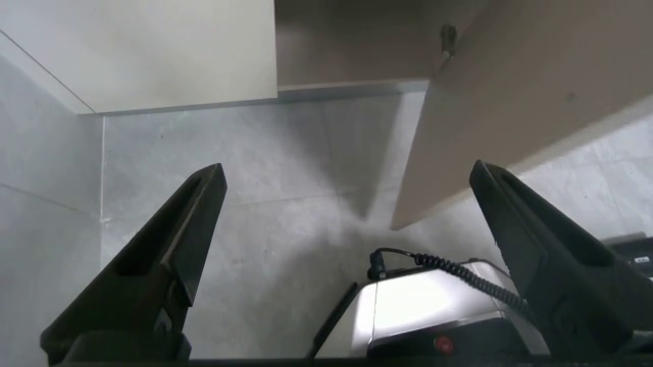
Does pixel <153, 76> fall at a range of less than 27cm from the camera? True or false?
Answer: false
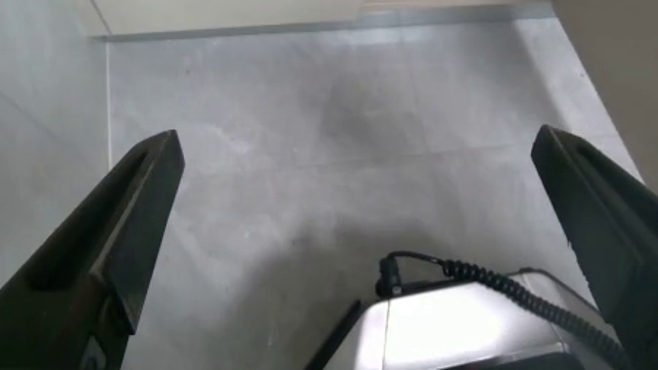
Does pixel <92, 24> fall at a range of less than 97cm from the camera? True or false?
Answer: true
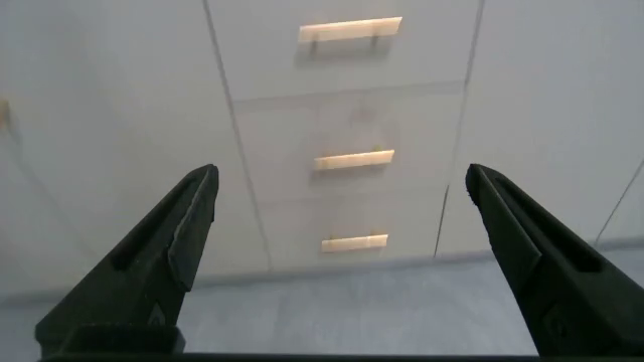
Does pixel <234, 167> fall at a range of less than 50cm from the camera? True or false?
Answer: false
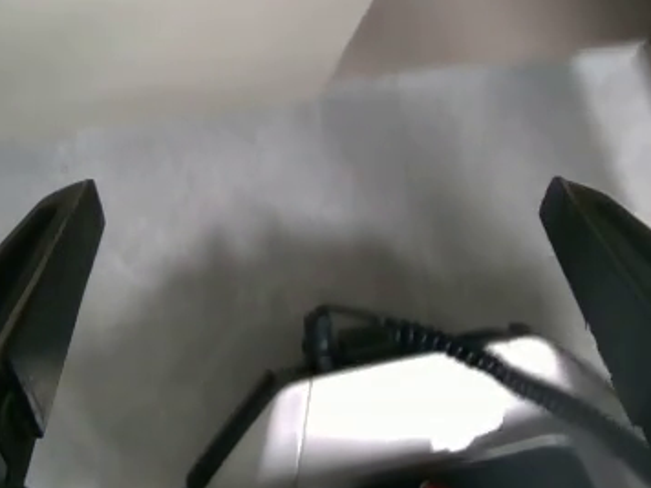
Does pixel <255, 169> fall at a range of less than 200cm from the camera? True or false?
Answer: true
